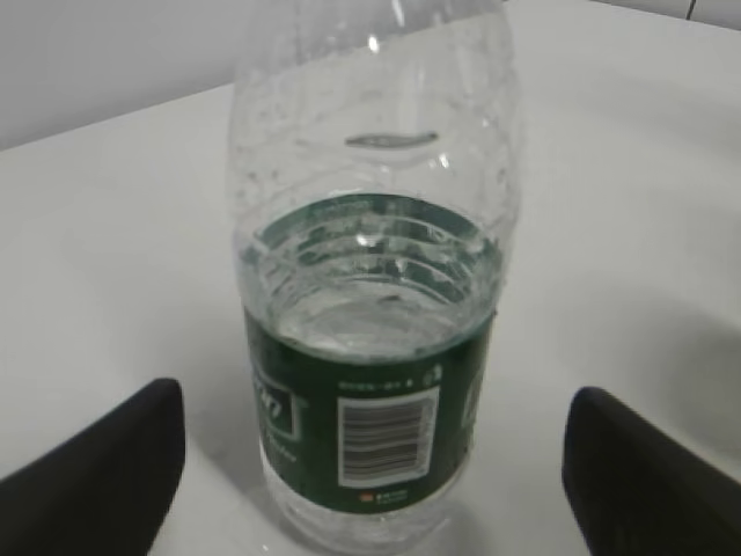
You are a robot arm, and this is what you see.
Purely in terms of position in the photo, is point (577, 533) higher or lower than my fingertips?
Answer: Lower
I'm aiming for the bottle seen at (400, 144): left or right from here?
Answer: Right
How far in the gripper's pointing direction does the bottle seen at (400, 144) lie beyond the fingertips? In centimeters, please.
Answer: Approximately 26.6 cm
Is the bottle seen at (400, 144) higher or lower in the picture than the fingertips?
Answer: Higher
